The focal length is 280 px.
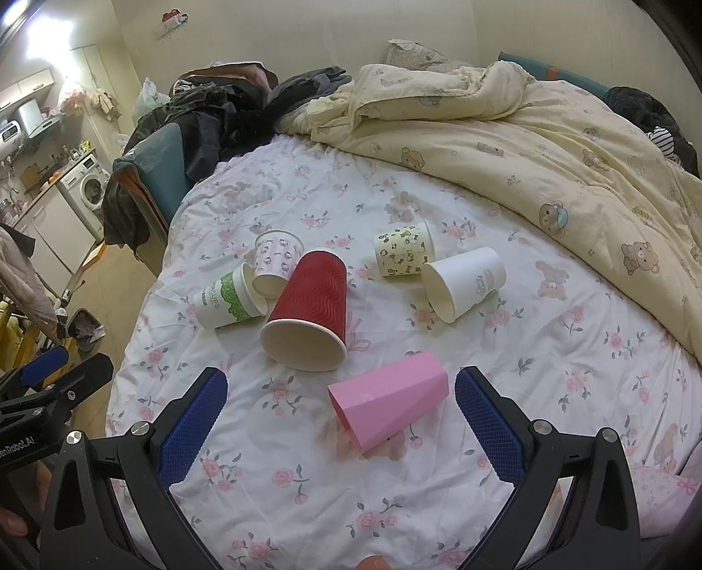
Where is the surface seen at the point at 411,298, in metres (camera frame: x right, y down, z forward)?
(0.073, 0.016, 0.331)

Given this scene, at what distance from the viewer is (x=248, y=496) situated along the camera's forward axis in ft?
0.64

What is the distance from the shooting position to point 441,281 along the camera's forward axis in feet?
0.87

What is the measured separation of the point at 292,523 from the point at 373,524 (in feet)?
0.24

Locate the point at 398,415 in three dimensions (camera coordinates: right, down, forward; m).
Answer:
(0.039, 0.104, 0.203)

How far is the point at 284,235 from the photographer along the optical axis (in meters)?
0.36

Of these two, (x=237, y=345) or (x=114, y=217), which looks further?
(x=114, y=217)

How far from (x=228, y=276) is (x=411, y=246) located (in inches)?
8.68

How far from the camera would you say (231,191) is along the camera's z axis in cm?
58.1

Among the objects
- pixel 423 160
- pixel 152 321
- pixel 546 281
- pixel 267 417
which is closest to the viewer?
pixel 267 417

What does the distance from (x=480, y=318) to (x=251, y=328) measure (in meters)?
0.28

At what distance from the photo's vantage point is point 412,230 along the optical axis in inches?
12.83

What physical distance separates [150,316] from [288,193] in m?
0.35

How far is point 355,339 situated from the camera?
30.4 cm

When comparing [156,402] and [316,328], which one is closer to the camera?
[316,328]

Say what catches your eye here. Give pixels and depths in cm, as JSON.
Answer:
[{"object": "floral bedsheet", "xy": [555, 360], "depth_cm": 23.1}, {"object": "faceted pink plastic cup", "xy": [388, 408], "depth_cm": 20.1}, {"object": "ribbed red paper cup", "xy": [307, 306], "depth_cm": 25.3}]

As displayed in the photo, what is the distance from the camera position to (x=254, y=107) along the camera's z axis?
35.98 inches

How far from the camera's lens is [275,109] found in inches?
32.46
